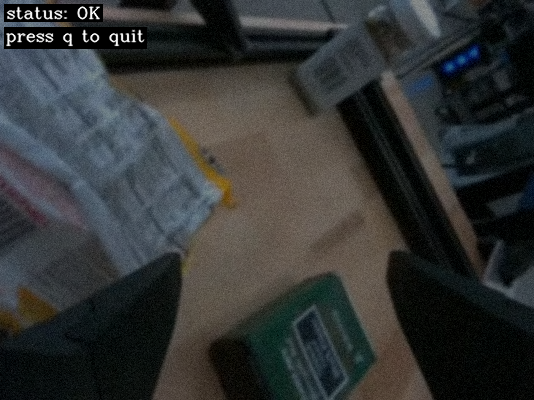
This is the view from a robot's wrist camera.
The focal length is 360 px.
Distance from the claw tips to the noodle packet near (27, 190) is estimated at 8.2 cm.
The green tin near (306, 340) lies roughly 8.8 cm from the fingertips.
